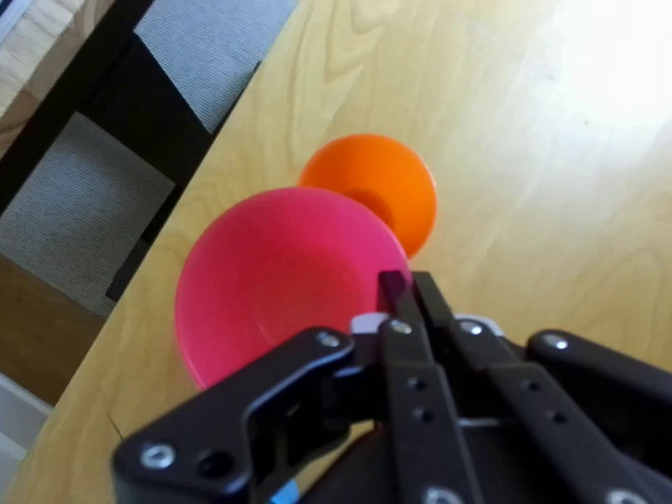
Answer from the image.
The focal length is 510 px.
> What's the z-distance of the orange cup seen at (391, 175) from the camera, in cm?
32.0 centimeters
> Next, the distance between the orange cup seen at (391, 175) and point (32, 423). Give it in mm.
1059 millimeters
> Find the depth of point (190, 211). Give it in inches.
14.2 inches
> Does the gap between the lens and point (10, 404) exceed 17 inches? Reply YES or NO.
YES
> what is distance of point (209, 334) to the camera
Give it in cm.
17.3 centimeters
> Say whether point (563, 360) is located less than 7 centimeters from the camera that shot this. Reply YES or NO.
NO
